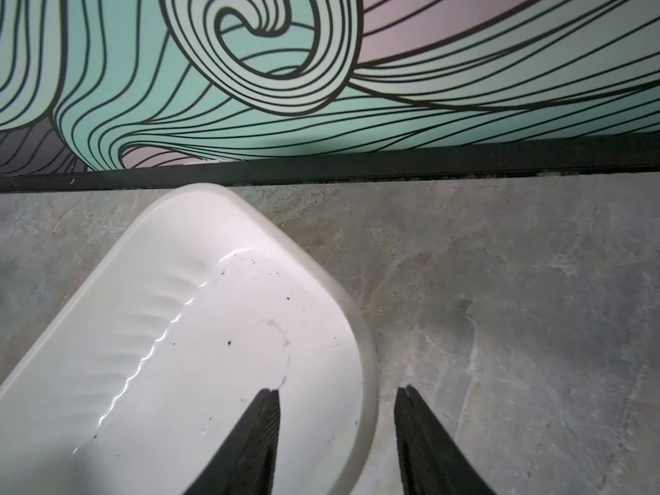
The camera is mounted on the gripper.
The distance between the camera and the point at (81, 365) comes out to 180 mm.
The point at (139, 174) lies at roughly 283 mm from the camera.
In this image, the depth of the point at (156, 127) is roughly 235 mm.
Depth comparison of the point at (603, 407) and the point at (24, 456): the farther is the point at (24, 456).
